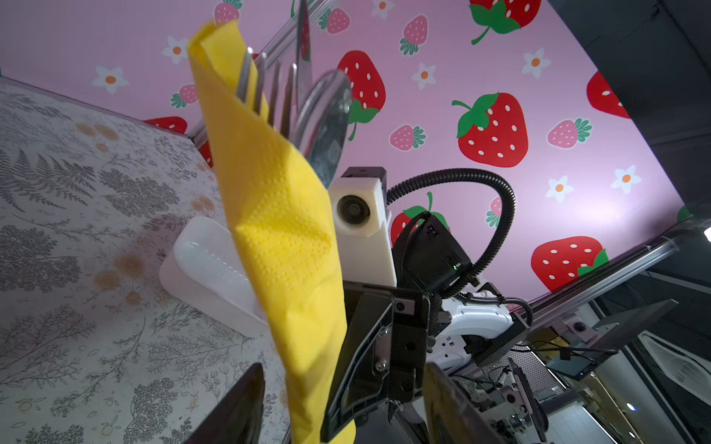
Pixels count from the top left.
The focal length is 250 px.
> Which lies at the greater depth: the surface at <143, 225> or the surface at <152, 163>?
surface at <152, 163>
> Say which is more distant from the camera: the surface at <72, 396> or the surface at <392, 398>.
surface at <72, 396>
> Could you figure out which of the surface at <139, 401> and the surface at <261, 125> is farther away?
surface at <139, 401>
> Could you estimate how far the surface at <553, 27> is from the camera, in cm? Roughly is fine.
59
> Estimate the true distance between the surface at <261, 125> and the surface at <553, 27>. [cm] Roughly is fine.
86
